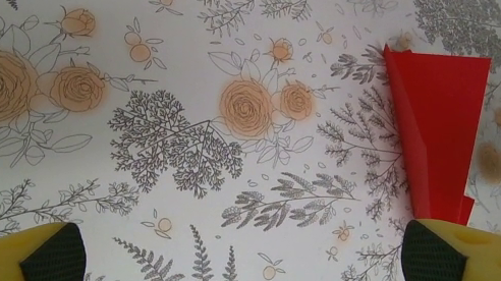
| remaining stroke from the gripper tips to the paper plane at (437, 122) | 19.1 cm |
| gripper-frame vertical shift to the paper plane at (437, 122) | down 7.8 cm |
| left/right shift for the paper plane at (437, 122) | right 15.1 cm |
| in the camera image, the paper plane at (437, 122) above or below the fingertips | above |
